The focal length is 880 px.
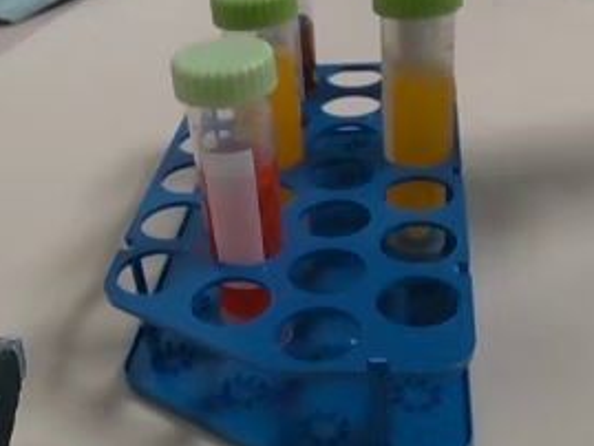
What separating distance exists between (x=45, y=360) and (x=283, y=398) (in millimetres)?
102

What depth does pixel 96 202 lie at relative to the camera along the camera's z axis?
1.472 feet

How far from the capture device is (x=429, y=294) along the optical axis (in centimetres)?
29.5

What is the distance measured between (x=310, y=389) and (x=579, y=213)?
6.65 inches

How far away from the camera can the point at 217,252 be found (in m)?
0.312

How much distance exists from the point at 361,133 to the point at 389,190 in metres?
0.055

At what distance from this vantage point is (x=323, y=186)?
37.1 centimetres

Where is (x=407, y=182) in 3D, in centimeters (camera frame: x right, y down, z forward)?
(4.4, -1.6, 35.8)

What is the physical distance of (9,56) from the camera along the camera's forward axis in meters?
0.661

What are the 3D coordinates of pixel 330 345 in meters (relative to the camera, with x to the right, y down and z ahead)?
(0.010, 0.040, 0.279)

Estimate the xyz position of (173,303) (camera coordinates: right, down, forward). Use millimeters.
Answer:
(-43, 28, 296)

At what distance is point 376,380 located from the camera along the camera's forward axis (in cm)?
25.9

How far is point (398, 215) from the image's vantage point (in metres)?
0.330

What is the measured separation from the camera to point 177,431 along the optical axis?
0.981 ft

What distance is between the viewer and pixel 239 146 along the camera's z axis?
0.955 ft
